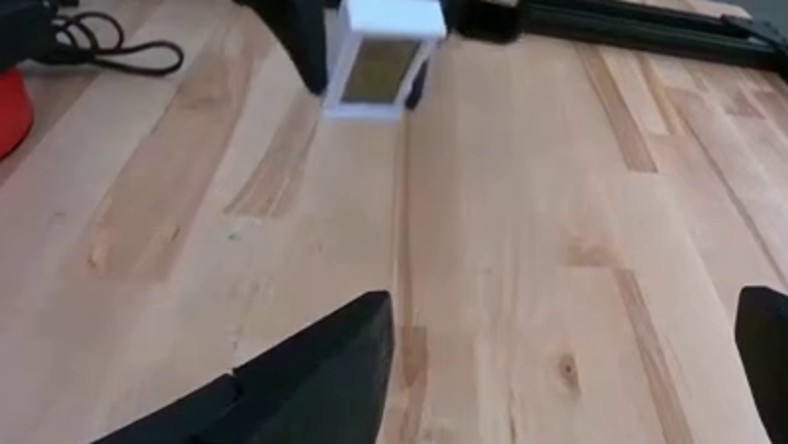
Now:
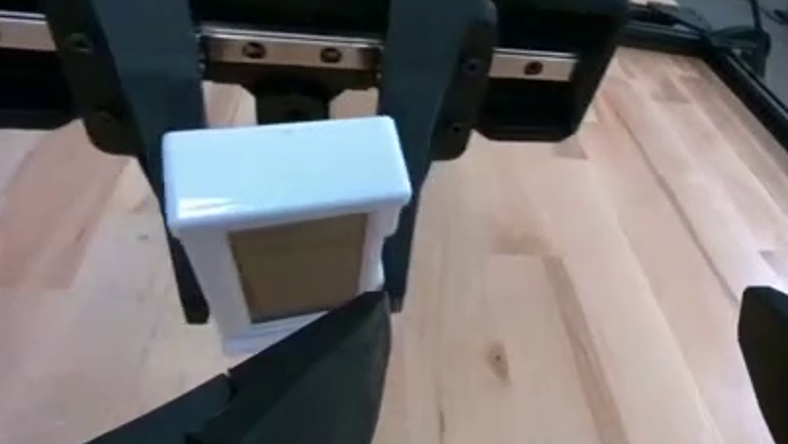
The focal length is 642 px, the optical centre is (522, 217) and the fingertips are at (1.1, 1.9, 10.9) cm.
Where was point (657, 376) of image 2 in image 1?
[729, 394]
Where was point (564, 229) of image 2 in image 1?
[634, 243]
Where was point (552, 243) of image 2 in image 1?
[622, 256]
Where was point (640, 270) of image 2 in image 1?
[712, 286]
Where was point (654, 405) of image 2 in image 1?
[725, 424]
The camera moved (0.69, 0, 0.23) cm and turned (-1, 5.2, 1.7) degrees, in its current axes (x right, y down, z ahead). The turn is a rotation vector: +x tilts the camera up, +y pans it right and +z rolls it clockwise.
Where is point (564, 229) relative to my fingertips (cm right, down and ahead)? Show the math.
Match in image 1: (634, 243)
Lens distortion: small, but the parallax is too slight for a reliable depth
Depth ≈ 36.0 cm
Right of the camera = (x - centre x) * depth / focal length = (564 - 522) * 36.0 / 642 = 2.4 cm
Down from the camera = (y - centre y) * depth / focal length = (229 - 217) * 36.0 / 642 = 0.7 cm
Offset = (right, down, depth) - fingertips = (2.4, 0.7, 36.0) - (1.1, 1.9, 10.9) = (1.3, -1.2, 25.1) cm
Would closing now pinch that exact spot? no
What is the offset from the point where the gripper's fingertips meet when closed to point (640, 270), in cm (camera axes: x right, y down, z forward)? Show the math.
Match in image 1: (712, 286)
Lens distortion: small
With the camera's turn undone = (712, 286) rotated by (1, -5.2, -1.7) degrees = (652, 269)
Disparity in x = 652 - 640 = 12 px
Pixels from centre = 652 - 522 = 130 px
Depth = (focal length * move right - pixels from centre * move ahead) / disparity = (642 * 0.69 - 130 * 0.23) / 12 = (442.98 - 29.9) / 12 = 413.08 / 12 = 34.4 cm
Right of the camera = (x - centre x) * depth / focal length = (640 - 522) * 34.4 / 642 = 6.3 cm
Down from the camera = (y - centre y) * depth / focal length = (270 - 217) * 34.4 / 642 = 2.8 cm
Offset = (right, down, depth) - fingertips = (6.3, 2.8, 34.4) - (1.1, 1.9, 10.9) = (5.2, 0.9, 23.5) cm
Would closing now pinch that exact spot? no
